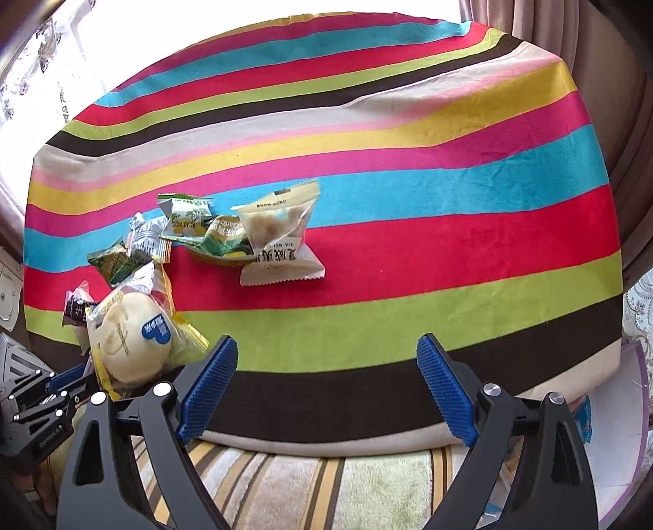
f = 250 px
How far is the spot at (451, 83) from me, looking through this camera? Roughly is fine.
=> 23 cm
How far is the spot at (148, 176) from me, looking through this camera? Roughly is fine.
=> 29 cm
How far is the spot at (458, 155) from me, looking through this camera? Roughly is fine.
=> 23 cm
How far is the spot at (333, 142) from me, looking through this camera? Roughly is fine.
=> 27 cm
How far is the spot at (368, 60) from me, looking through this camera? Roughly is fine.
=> 32 cm
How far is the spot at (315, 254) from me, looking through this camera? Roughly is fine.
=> 19 cm
